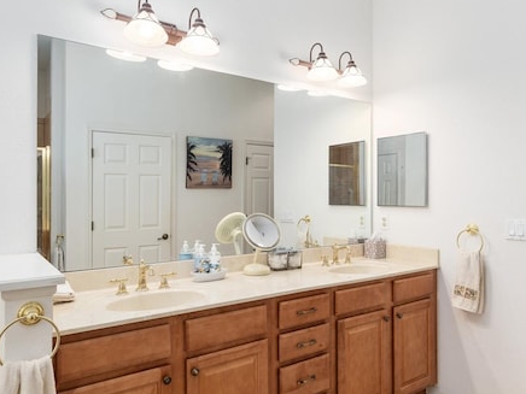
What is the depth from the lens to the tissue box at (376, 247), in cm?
295.5
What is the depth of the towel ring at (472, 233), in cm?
248.0
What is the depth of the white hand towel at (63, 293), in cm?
170.7
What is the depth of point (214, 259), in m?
2.217
